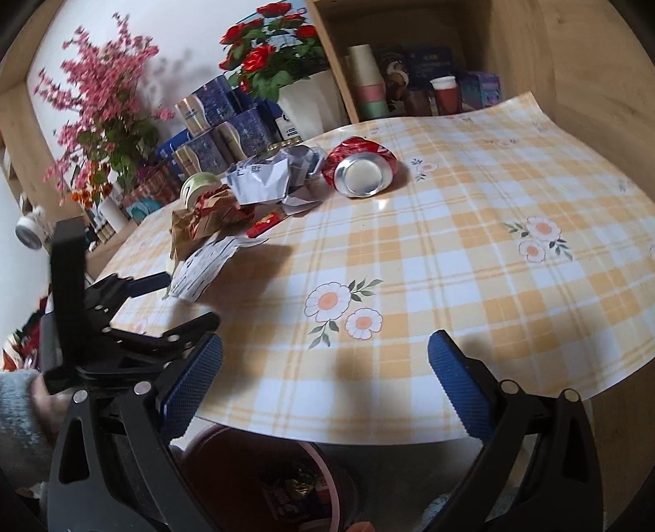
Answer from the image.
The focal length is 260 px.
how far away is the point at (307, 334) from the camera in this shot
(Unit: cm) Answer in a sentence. The camera sees the point at (307, 334) at a depth of 19cm.
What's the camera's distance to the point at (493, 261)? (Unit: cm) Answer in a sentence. The point at (493, 261) is at a depth of 17cm.
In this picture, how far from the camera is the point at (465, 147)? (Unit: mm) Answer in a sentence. The point at (465, 147) sits 326mm from the camera.
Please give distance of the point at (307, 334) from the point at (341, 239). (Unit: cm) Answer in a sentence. The point at (307, 334) and the point at (341, 239) sit about 11cm from each other.
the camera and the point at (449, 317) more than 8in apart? no
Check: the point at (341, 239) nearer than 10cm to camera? no
